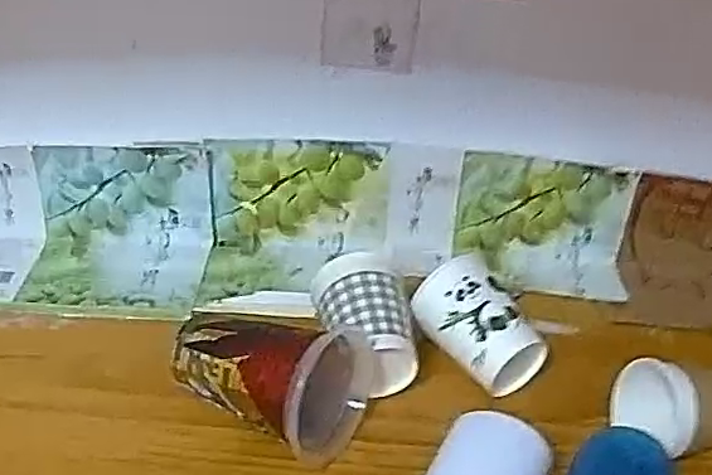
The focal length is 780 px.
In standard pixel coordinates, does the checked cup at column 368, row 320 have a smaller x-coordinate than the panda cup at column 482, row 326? yes
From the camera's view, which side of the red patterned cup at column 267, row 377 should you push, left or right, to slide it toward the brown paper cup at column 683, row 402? left
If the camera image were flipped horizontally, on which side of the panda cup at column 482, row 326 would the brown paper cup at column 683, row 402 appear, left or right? left
